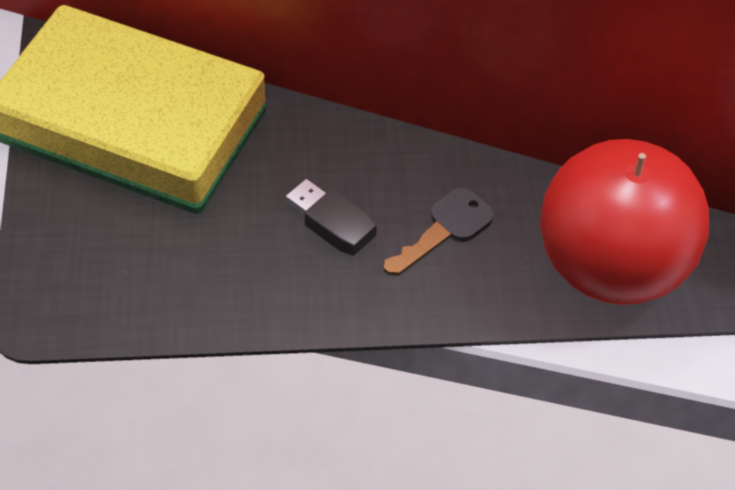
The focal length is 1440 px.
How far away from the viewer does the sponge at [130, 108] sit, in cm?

58.0

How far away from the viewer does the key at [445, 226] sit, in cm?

57.5

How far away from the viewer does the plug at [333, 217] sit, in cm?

56.9

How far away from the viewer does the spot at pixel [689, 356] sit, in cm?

54.9

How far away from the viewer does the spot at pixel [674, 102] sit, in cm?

55.0

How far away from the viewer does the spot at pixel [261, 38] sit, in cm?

60.2

